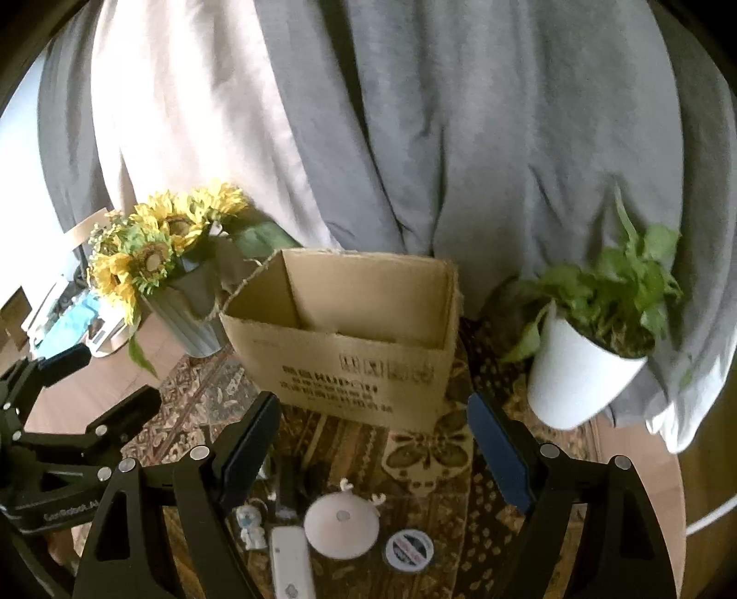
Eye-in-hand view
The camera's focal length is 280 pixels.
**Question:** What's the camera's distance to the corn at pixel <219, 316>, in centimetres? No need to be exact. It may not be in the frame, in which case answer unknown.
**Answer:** unknown

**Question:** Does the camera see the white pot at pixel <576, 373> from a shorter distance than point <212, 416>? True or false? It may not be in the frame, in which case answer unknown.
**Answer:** True.

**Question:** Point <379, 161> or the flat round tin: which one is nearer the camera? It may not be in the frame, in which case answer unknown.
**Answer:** flat round tin

